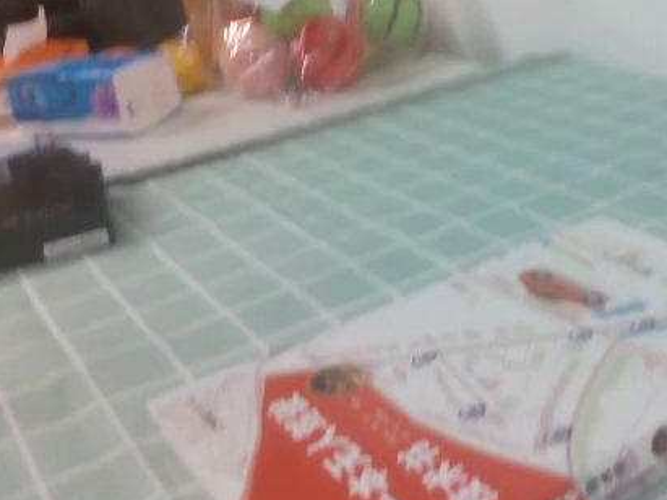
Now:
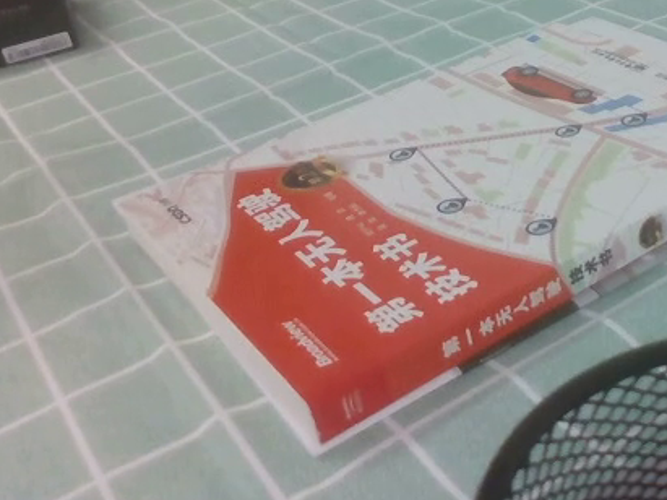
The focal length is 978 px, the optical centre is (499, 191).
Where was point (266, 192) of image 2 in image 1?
[295, 396]
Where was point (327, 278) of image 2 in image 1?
[353, 488]
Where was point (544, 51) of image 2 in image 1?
[556, 254]
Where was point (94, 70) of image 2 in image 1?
[130, 266]
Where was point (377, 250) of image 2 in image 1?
[401, 459]
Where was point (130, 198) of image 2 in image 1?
[166, 404]
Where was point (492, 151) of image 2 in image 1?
[509, 356]
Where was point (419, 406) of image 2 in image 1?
out of view
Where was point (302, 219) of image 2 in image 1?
[329, 425]
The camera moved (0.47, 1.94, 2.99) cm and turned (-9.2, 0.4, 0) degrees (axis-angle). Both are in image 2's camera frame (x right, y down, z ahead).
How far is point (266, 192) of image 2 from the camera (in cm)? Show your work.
In image 1: (295, 396)
Lens distortion: small
Corrected for the turn = (295, 396) rotated by (9.2, -0.4, 0) degrees = (292, 236)
Shift in y = 236 - 192 = 44 px
Pixels from centre = 236 - 191 = 45 px
Depth = (focal length * move down - pixels from centre * move ahead) / shift = (978 * 1.94 - 45 * 2.99) / 44 = (1897.32 - 134.55) / 44 = 1762.77 / 44 = 40.1 cm
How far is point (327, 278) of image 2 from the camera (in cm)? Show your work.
In image 1: (353, 488)
Lens distortion: small
Corrected for the turn = (353, 488) rotated by (9.2, -0.4, 0) degrees = (351, 323)
Shift in y = 323 - 278 = 45 px
Pixels from centre = 323 - 191 = 132 px
Depth = (focal length * move down - pixels from centre * move ahead) / shift = (978 * 1.94 - 132 * 2.99) / 45 = (1897.32 - 394.68) / 45 = 1502.64 / 45 = 33.4 cm
